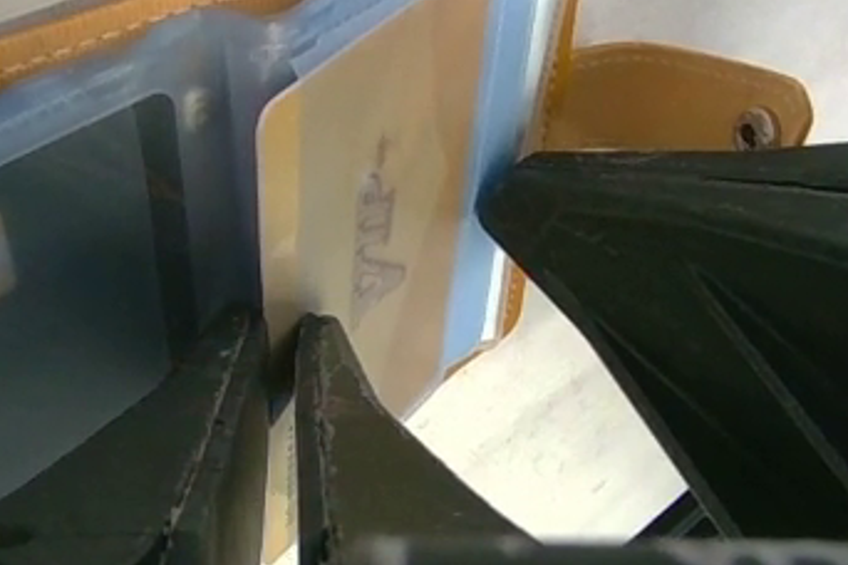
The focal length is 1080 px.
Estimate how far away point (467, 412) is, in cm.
24.0
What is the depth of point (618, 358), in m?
0.17
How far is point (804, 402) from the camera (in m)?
0.15
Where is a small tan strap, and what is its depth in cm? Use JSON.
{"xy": [655, 97], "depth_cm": 18.2}
